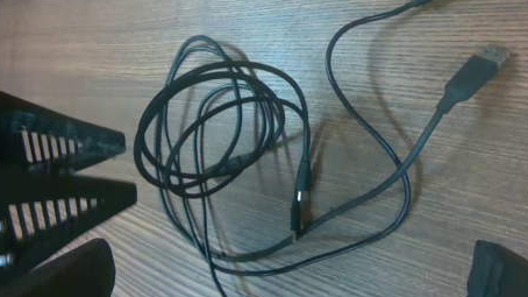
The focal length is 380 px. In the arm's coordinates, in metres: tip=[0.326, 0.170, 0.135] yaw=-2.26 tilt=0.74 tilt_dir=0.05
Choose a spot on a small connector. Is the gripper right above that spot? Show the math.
Small connector: at (478, 70)
Where the gripper would land: (429, 201)
Error right in the image ~ 0.030 m
Error up in the image ~ 0.071 m
Image right, in the arm's axes = (cos(yaw), sin(yaw)) = (cos(-2.26), sin(-2.26)) = (-0.636, -0.772)
Image up, in the arm's axes = (-sin(yaw), cos(yaw)) = (0.772, -0.636)
Move = error right * image right + error up * image up = 0.030 * (-0.636, -0.772) + 0.071 * (0.772, -0.636) = (0.036, -0.068) m
New position = tip + move = (0.326, 0.170) + (0.036, -0.068) = (0.362, 0.102) m
Length of the move = sqrt(0.036**2 + (-0.068)**2) = 0.077 m
Lined up (within 0.02 m)? 0.077 >= 0.02, so no
